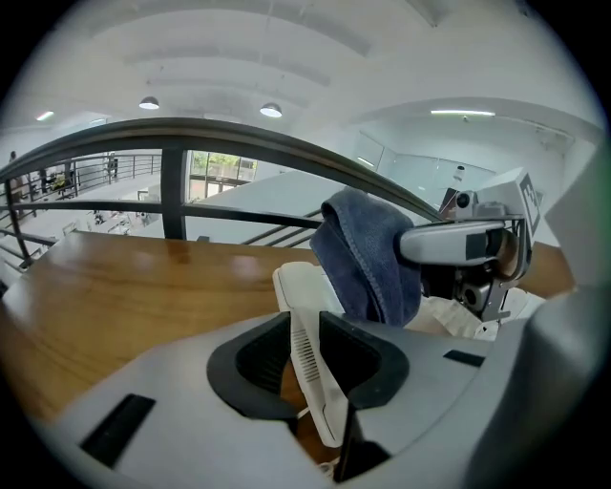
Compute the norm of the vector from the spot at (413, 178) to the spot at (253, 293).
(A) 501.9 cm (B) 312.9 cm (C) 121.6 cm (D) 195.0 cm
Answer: A
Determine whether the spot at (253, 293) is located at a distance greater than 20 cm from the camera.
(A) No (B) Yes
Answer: B
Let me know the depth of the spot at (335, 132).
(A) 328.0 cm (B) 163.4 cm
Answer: A
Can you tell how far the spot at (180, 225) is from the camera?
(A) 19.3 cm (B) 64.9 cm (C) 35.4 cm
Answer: C
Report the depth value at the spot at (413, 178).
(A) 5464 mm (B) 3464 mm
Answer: B
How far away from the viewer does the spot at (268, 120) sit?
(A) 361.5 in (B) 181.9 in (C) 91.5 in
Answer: B
